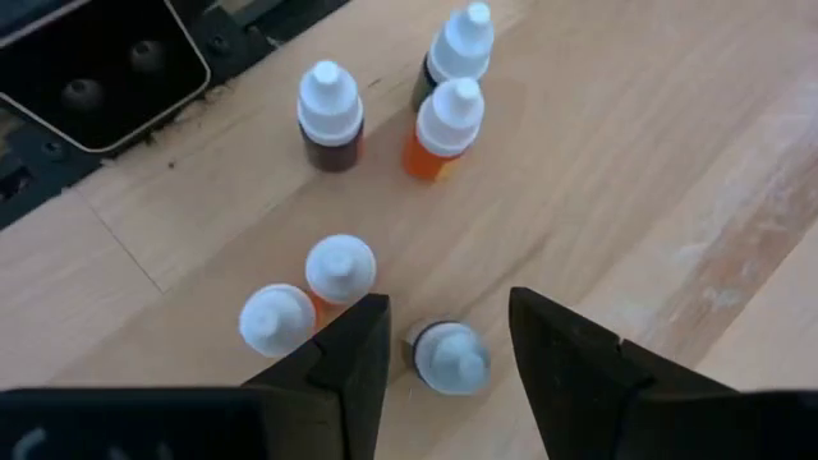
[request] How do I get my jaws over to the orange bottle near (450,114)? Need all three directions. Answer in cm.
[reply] 0.0 centimeters left, 4.7 centimeters up, 1.5 centimeters forward
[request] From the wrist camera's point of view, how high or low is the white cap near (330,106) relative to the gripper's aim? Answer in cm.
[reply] 4.9 centimeters up
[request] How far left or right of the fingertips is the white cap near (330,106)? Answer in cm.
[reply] 3.0 centimeters left
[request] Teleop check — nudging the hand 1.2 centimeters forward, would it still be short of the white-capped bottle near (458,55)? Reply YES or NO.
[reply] YES
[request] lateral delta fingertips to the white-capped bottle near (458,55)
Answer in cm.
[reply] 0.2 centimeters right
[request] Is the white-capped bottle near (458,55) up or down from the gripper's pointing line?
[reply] up
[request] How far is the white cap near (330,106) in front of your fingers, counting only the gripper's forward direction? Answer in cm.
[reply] 1.0 centimeters
